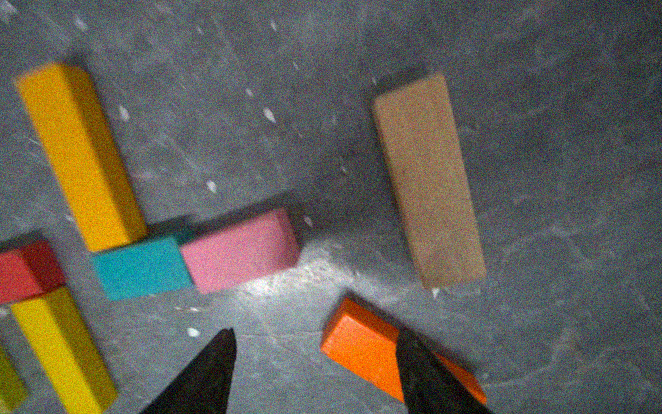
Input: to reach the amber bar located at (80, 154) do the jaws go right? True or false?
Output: false
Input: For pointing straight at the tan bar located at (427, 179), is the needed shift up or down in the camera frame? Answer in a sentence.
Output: For pointing at the tan bar located at (427, 179), the required shift in the wrist image is up.
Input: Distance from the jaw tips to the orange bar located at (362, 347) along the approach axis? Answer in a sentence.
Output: The orange bar located at (362, 347) lies ahead of the gripper tips, along the gripper axis, by 0.021 m.
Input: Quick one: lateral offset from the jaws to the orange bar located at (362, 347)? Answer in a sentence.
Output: The lateral move that lines the hand up with the orange bar located at (362, 347) is 0.022 m to the right.
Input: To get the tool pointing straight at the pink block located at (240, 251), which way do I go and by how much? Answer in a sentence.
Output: The sideways and vertical offset from the gripper's axis to the pink block located at (240, 251) is 0.045 m to the left and 0.012 m up.
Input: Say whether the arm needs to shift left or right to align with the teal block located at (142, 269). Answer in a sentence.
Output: Horizontally, the teal block located at (142, 269) is offset from the gripper to the left.
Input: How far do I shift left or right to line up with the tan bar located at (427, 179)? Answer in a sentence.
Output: The off-center distance of the tan bar located at (427, 179) from the gripper centerline is 0.048 m to the right.
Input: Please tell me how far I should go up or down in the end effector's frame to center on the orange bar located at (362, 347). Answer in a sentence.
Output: From the hand camera's perspective, the orange bar located at (362, 347) is offset from the gripper centerline by 0.036 m down.
